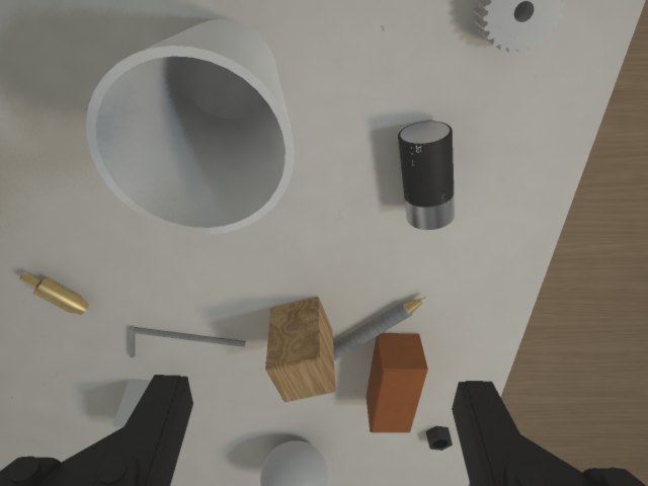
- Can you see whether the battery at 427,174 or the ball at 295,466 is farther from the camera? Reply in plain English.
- Between the battery at 427,174 and the ball at 295,466, the object deeper in the scene is the ball.
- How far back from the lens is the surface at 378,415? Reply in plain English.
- The depth of the surface at 378,415 is 33.9 cm.
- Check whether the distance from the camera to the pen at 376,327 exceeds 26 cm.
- yes
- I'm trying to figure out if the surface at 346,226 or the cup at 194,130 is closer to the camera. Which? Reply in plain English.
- Comparing the surface at 346,226 with the cup at 194,130, the nearer to the camera is the cup at 194,130.
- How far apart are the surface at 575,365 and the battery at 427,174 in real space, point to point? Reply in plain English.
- The distance separating the surface at 575,365 and the battery at 427,174 is roughly 159.3 cm.
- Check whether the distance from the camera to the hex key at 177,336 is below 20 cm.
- no
